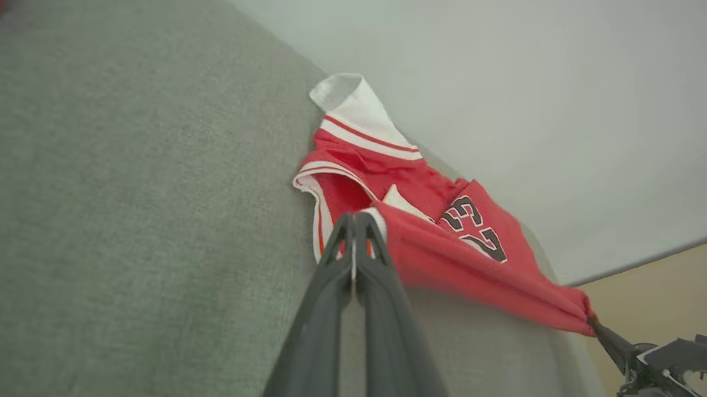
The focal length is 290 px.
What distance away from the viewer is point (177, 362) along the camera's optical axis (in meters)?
0.125

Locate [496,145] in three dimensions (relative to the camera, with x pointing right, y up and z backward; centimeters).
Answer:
(31.3, 11.5, -63.8)

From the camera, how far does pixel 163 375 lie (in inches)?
4.69

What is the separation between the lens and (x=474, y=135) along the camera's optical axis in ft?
2.030

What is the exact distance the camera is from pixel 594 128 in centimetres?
59.2

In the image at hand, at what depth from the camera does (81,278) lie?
0.383 ft

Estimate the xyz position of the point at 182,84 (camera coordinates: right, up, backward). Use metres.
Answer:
(-0.125, 0.083, -0.210)

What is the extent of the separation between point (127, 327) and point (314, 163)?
0.539ft

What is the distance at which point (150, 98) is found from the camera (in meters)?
0.184

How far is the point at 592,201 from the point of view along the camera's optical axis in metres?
0.751

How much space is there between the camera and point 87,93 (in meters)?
0.159

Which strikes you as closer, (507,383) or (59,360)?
(59,360)

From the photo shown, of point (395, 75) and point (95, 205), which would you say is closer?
point (95, 205)

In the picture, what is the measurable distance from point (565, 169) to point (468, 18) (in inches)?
17.38

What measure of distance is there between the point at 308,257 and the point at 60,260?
0.128 m

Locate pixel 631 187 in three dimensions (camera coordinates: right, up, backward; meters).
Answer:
(0.706, 0.029, -0.711)

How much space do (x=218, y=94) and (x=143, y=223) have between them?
128 millimetres

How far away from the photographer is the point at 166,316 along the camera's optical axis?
13.0 centimetres

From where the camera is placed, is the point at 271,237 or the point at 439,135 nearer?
the point at 271,237

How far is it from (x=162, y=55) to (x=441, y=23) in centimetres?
41.6

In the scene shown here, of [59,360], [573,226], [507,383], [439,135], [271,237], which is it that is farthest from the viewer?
[573,226]

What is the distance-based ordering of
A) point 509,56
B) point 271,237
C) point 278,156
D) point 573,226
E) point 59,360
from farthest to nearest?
1. point 573,226
2. point 509,56
3. point 278,156
4. point 271,237
5. point 59,360

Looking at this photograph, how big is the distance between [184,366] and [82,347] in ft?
0.133
